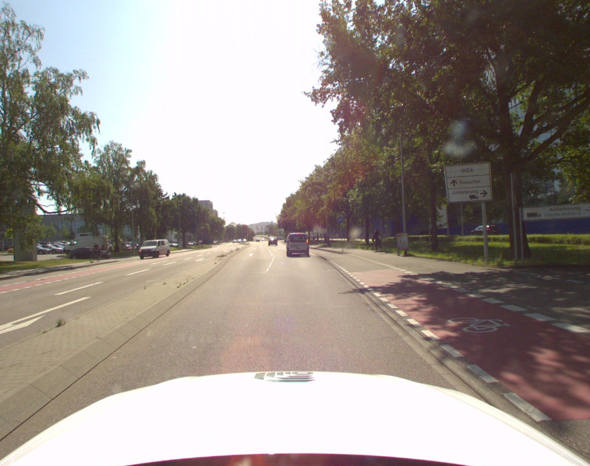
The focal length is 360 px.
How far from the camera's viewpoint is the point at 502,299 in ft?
24.1

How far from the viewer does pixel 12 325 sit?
671 centimetres

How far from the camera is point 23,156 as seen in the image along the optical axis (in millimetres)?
27241

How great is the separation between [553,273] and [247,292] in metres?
8.28

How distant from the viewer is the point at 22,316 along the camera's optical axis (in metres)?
7.49

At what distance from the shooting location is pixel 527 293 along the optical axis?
760cm

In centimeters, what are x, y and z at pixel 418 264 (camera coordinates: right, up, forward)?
(509, -128, 1525)

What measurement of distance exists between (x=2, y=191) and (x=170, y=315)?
1098 inches

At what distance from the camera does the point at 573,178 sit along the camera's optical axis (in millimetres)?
18133

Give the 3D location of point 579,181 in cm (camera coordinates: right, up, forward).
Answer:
(1402, 251, 1854)

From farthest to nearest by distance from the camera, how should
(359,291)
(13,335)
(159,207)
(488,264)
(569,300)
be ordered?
(159,207) → (488,264) → (359,291) → (569,300) → (13,335)

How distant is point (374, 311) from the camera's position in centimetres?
723

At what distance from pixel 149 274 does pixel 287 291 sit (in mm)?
9288

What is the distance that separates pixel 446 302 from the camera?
7562 mm

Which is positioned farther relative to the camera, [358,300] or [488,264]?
[488,264]

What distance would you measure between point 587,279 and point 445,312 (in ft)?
14.7

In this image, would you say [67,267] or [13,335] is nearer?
[13,335]

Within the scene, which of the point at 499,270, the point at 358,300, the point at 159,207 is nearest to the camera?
the point at 358,300

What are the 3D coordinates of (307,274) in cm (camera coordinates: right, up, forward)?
(48, -162, 1422)

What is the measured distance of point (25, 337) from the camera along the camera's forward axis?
4.96m

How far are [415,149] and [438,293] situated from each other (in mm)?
7957

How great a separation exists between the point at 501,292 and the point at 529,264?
16.1 feet
